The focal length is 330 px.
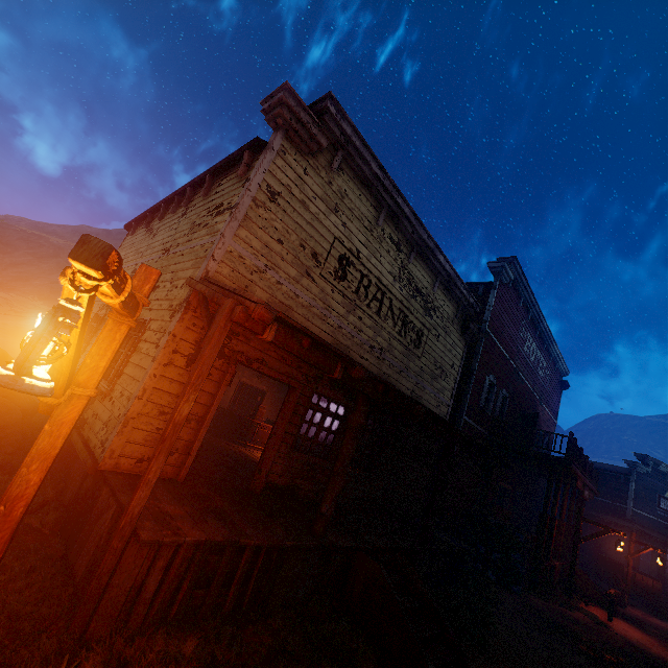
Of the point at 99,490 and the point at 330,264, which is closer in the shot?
the point at 99,490

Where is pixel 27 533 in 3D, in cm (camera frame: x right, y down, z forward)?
(-410, 268, 447)

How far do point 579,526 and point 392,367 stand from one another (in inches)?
436

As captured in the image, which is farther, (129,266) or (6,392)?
(129,266)

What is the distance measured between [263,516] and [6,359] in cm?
635

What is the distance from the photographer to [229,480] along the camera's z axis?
6816 millimetres

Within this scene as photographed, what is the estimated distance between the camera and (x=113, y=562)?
3.35 meters

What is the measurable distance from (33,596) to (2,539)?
6.03 ft

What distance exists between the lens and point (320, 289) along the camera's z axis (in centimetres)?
754

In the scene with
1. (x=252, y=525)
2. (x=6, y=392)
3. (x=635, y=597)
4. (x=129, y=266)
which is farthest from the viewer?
(x=635, y=597)

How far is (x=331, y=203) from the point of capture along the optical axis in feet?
24.9

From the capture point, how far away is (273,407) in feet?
54.1

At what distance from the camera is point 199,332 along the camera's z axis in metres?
5.66

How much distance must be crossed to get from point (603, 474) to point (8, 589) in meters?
33.1

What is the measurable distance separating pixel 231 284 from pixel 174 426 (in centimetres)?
302

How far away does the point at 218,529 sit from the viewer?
4270 mm

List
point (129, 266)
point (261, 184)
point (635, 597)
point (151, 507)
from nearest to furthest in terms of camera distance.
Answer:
point (151, 507), point (261, 184), point (129, 266), point (635, 597)

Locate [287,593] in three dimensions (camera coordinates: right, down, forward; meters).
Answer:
(-0.69, 3.83, 4.94)

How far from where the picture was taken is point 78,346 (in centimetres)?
225

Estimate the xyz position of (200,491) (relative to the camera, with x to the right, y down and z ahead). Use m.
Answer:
(-2.17, 2.57, 5.46)

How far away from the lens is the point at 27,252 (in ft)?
104

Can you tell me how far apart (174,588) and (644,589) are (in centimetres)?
2422

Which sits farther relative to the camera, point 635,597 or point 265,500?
point 635,597
